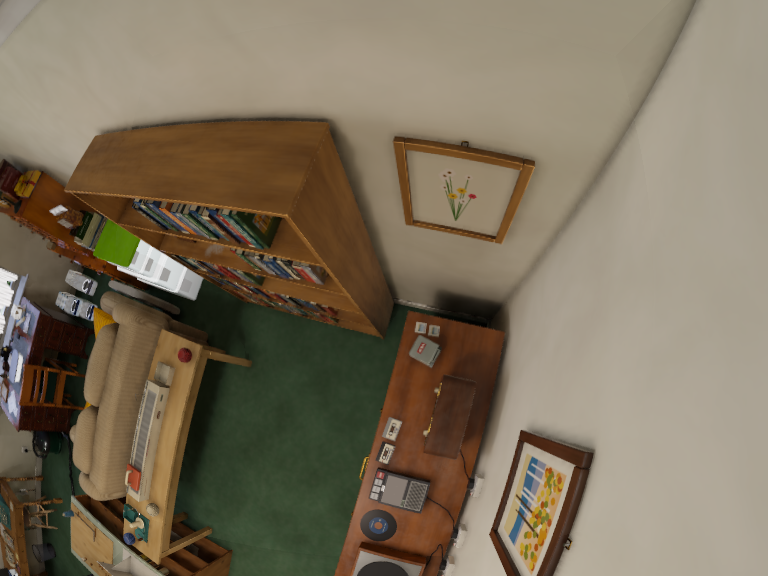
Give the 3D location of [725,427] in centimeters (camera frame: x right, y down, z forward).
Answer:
(34.0, 13.9, 19.9)

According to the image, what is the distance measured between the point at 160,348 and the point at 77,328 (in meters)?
1.923

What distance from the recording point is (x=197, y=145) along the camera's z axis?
2.777ft

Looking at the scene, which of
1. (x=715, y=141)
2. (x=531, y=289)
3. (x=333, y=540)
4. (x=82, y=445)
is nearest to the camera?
(x=715, y=141)

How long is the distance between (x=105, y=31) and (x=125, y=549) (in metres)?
2.827

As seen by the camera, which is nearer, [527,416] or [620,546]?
[620,546]

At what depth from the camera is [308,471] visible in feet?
7.145

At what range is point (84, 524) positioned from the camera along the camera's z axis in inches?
56.49

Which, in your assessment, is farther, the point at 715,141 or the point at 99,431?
the point at 99,431

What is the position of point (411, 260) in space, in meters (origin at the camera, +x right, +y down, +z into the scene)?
(0.131, -0.131, 1.630)

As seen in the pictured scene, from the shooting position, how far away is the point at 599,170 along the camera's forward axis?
0.690 m

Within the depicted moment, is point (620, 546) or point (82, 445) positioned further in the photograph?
point (82, 445)

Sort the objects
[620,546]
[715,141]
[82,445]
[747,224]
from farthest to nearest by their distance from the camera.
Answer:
1. [82,445]
2. [620,546]
3. [715,141]
4. [747,224]

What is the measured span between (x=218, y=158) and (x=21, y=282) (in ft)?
12.588

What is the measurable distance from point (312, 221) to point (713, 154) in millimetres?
857

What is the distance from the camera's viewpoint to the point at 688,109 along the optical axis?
1.038 ft

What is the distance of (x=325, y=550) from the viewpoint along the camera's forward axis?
197.2 cm

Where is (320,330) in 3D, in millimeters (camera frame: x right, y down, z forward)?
(-467, 313, 2486)

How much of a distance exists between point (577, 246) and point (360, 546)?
150.4 centimetres

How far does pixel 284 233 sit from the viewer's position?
1.114 m

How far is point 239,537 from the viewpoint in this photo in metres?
2.047

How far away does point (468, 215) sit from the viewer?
1080 mm

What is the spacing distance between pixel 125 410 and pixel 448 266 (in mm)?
2110
